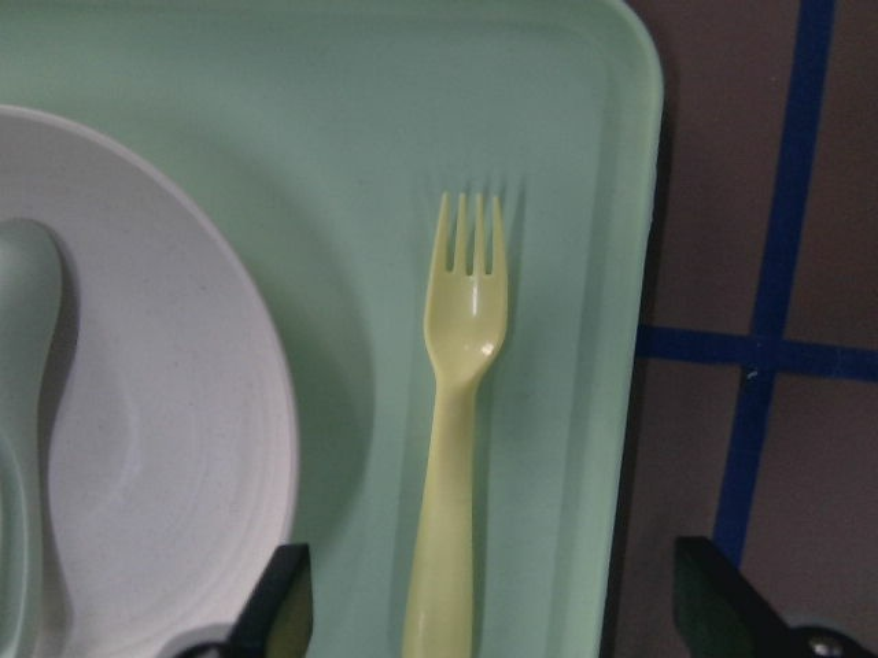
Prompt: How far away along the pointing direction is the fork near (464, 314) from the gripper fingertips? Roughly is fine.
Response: Approximately 4 centimeters.

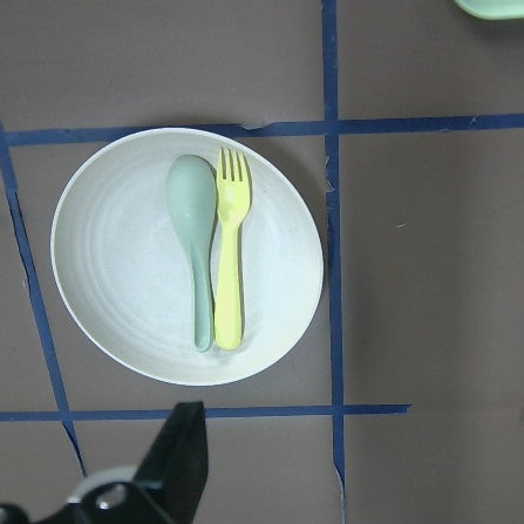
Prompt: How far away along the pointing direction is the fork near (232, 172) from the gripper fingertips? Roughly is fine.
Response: Approximately 24 centimeters.

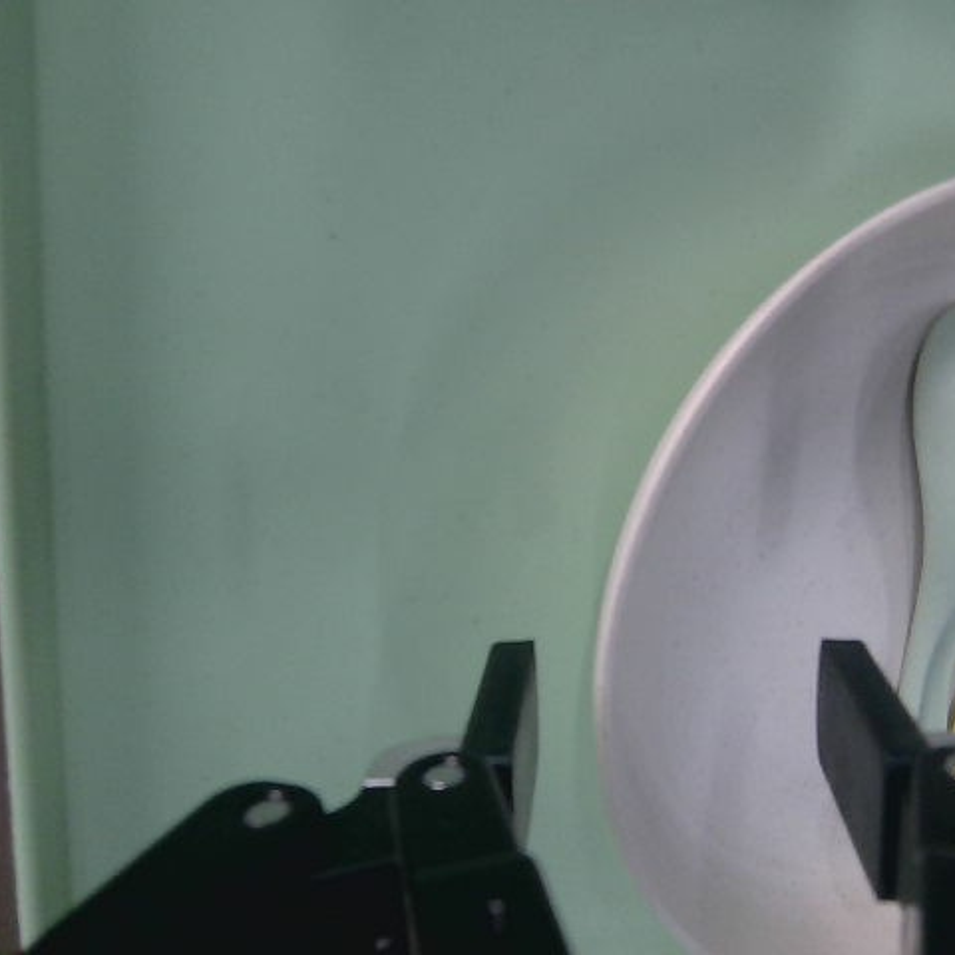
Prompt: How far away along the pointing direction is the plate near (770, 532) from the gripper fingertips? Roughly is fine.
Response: Approximately 4 centimeters.

